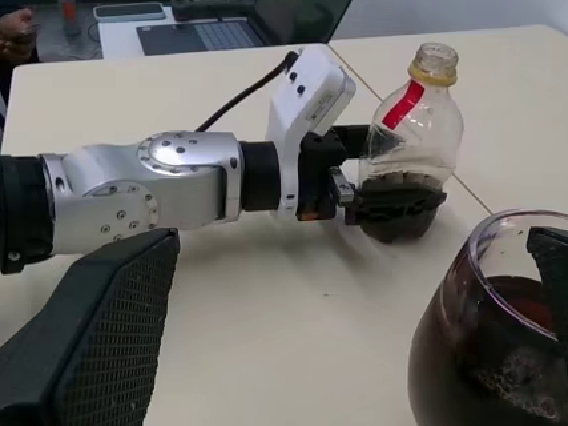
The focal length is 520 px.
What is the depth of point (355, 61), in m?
0.673
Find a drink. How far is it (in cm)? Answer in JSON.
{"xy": [495, 406], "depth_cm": 16.2}
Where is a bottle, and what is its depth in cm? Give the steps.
Position in the image: (418, 124)
Opposite edges: (385, 241), (443, 44)
Span in pixels = sqrt((443 - 385)^2 + (241 - 44)^2) = 205 px
Physical span: about 15.2 cm
Depth = focal length * physical span / span in pixels = 520 * 15.2 / 205 = 38.6 cm
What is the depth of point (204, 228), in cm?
40.2
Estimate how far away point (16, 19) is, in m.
0.911
